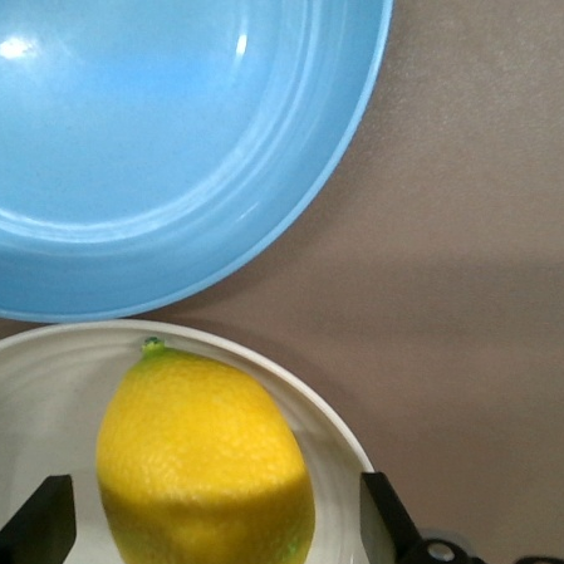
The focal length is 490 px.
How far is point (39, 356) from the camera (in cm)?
17.5
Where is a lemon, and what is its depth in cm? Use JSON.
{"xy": [202, 472], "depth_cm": 13.5}
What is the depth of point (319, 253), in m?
0.18
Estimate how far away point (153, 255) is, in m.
0.17
